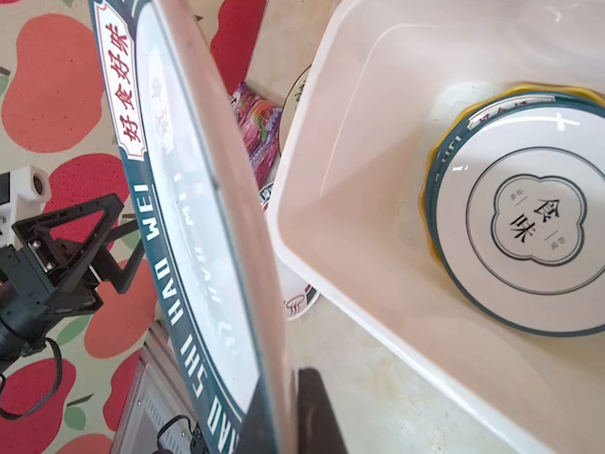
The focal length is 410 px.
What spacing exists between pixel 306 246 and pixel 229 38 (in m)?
0.509

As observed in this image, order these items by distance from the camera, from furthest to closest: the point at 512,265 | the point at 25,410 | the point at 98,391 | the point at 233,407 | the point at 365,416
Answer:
the point at 98,391 > the point at 25,410 > the point at 365,416 > the point at 512,265 > the point at 233,407

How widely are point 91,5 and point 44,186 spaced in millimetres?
223

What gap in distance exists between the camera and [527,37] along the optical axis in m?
0.294

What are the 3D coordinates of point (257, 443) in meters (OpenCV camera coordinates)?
(-0.008, 0.034, 0.077)

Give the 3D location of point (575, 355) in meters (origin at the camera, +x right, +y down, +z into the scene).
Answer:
(0.219, 0.093, 0.360)

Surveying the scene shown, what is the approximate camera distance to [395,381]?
477mm

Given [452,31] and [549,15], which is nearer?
[549,15]

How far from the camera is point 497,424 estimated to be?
9.55 inches

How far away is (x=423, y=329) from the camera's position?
0.307 meters

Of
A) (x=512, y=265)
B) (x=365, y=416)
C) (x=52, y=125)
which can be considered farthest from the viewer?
(x=52, y=125)

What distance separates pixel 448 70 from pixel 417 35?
0.076 metres

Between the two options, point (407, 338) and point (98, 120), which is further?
point (98, 120)

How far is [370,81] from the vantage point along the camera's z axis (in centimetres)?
38.1

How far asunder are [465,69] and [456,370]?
264 millimetres

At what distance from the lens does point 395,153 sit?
0.450 m

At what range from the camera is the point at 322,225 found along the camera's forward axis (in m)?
0.402

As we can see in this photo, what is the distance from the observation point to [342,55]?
1.148 ft

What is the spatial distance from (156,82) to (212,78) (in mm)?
93

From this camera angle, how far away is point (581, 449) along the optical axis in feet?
0.821

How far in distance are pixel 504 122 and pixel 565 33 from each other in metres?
0.107

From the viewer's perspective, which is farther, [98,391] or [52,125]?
[98,391]

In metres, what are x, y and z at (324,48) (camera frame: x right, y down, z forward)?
(0.019, -0.146, 0.342)
